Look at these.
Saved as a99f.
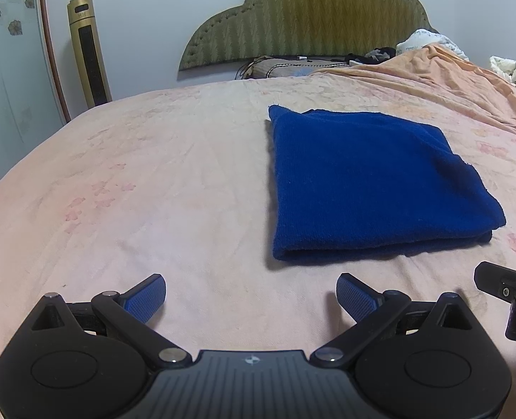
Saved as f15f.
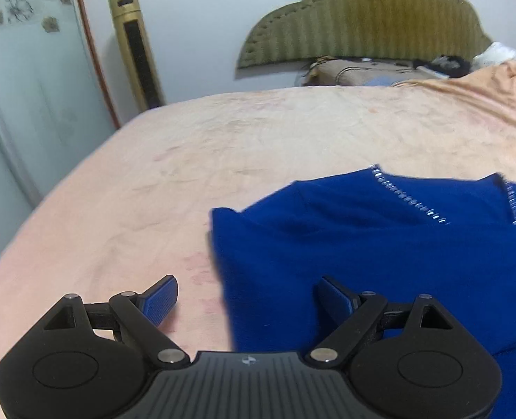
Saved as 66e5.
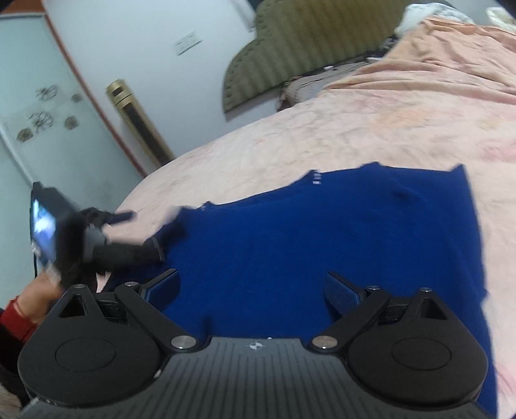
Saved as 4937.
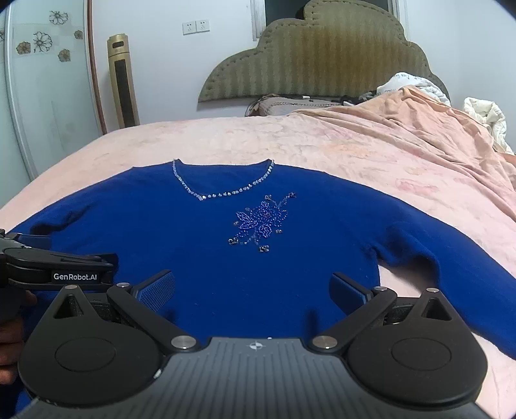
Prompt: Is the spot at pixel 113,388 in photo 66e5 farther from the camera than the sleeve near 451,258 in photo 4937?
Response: No

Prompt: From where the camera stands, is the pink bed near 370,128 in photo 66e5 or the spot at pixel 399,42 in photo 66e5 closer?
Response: pink bed near 370,128 in photo 66e5

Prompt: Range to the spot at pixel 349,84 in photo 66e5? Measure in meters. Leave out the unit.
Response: 0.532

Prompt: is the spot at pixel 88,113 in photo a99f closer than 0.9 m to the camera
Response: Yes

